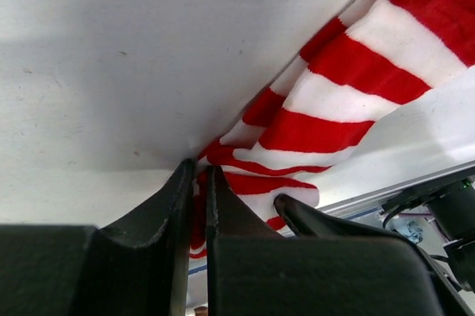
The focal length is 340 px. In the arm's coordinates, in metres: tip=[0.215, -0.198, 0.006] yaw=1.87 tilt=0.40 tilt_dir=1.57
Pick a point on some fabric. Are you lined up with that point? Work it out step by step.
Fabric: at (417, 26)
Going straight down, the gripper lands at: (198, 162)
Gap right in the image ≈ 0.067 m
Gap up in the image ≈ 0.068 m
Image right, in the arm's axes = (cos(yaw), sin(yaw)) = (cos(1.87), sin(1.87)) = (-0.295, 0.956)
Image up, in the arm's axes = (-sin(yaw), cos(yaw)) = (-0.956, -0.295)
Move = gap right × image right + gap up × image up = 0.067 × (-0.295, 0.956) + 0.068 × (-0.956, -0.295) = (-0.085, 0.044) m
New position = tip + move = (0.215, -0.198) + (-0.085, 0.044) = (0.130, -0.154) m
Distance to move = √((-0.085)² + 0.044²) = 0.096 m
Lined up (within 0.02 m)? 0.096 ≥ 0.02, so no
